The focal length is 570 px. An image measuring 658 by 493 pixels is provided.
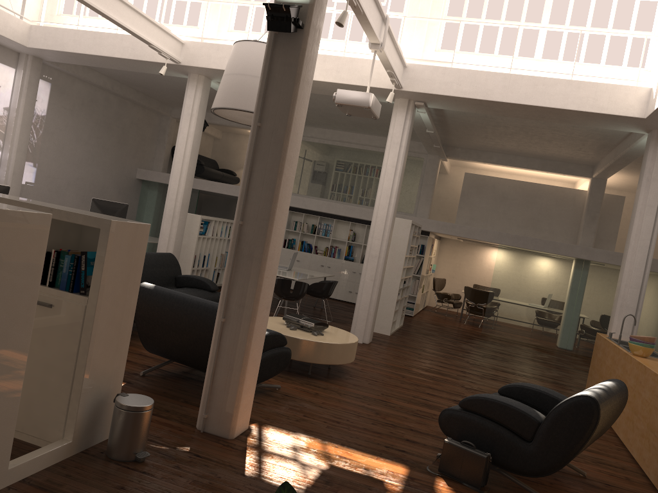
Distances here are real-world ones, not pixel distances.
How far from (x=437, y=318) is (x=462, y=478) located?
42.4 ft

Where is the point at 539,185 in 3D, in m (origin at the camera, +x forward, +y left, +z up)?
(17.27, -6.38, 1.86)

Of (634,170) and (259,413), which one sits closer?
(259,413)

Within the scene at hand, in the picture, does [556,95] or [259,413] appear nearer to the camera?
[259,413]

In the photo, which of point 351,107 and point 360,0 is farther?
point 351,107

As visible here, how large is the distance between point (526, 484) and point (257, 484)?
2.62 metres

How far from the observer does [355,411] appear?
7.04 m

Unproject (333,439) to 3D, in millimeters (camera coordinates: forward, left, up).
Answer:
(5971, -44, -2023)

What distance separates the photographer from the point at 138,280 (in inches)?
195

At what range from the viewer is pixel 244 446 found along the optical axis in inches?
211

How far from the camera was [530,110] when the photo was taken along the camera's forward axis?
10.5 metres

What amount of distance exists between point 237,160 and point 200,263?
10419 millimetres

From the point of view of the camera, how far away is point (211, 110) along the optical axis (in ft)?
29.7

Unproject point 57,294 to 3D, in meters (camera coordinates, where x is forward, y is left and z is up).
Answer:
(4.59, 2.18, -0.39)

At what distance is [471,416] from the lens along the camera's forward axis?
5709 mm

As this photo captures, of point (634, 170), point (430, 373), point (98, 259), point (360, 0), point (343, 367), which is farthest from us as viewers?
point (634, 170)

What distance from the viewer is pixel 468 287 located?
17863 mm

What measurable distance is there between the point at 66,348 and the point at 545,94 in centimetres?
880

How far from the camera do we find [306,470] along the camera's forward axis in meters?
5.08

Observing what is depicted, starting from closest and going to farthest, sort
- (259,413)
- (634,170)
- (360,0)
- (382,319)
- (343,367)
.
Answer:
(259,413), (360,0), (343,367), (382,319), (634,170)

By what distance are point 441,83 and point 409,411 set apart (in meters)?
6.10

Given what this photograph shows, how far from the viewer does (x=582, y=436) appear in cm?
508

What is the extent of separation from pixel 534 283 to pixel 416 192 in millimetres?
4456
